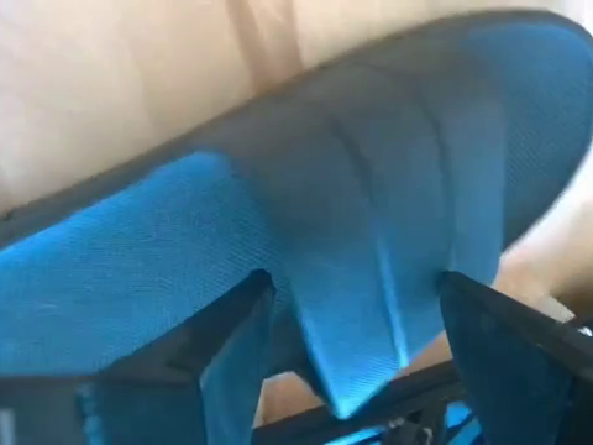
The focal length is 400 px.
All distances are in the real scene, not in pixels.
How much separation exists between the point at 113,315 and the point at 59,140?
0.055 metres

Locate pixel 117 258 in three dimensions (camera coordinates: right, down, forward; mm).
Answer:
(-51, 11, 121)

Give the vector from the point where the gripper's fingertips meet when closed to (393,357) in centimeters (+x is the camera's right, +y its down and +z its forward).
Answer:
(0.8, 2.0, 0.2)

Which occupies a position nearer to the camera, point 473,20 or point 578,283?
point 473,20

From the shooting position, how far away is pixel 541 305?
0.658ft

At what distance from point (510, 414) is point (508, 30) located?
10.2cm

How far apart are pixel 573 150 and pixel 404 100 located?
0.077 meters

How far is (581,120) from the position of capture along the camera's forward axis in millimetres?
126

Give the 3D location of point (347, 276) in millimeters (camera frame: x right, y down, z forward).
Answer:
(13, 13, 96)

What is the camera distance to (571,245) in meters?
0.187

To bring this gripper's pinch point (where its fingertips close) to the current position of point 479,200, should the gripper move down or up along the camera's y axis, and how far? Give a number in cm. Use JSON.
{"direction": "up", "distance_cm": 2.4}

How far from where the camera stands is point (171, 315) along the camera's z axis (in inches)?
5.13

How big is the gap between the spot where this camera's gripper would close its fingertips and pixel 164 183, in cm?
6.2

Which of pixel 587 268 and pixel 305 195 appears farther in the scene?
pixel 587 268

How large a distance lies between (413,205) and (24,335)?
121mm

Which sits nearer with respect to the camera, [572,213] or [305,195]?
[305,195]

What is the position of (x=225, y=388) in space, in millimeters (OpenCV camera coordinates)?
(-11, 27, 66)

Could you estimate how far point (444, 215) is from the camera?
0.103m

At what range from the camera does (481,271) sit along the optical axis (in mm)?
117

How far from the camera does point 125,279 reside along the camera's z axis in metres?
0.124

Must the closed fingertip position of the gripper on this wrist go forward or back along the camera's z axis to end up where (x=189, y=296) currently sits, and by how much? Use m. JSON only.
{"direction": "forward", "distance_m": 0.020}

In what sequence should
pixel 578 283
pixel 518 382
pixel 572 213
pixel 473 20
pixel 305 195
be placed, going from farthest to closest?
pixel 578 283 → pixel 572 213 → pixel 473 20 → pixel 305 195 → pixel 518 382

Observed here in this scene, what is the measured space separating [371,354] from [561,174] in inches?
3.75

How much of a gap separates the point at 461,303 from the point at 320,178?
0.143 feet

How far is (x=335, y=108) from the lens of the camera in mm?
98

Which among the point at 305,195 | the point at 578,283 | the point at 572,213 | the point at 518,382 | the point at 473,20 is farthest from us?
the point at 578,283

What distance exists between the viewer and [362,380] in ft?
0.355
